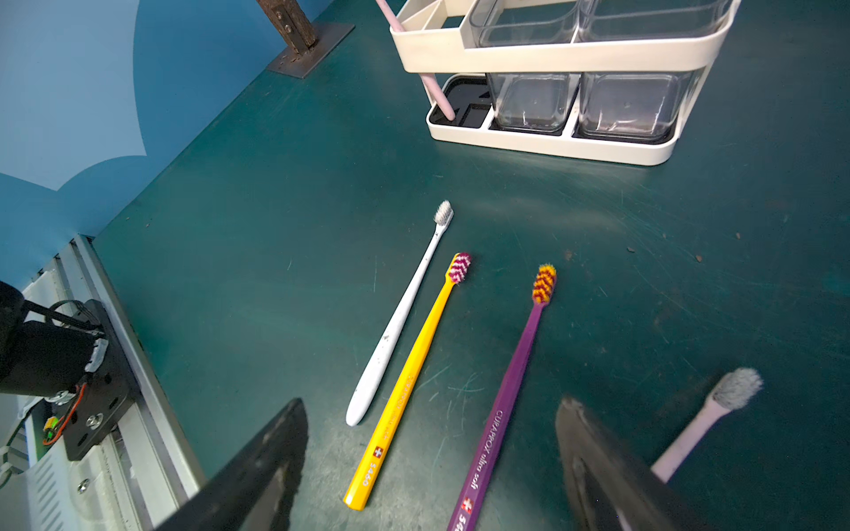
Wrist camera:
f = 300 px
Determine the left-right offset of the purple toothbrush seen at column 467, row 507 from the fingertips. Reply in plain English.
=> Best guess: 23 millimetres right.
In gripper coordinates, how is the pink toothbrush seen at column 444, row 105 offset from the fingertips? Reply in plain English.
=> 16 millimetres right, 73 millimetres up and 279 millimetres forward in the hand's frame.
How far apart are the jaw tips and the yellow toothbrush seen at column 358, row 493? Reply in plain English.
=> Close to 143 millimetres.
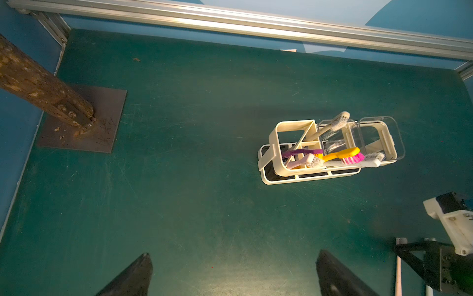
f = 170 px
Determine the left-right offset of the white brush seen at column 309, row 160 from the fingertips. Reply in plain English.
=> Best guess: 108 millimetres right.
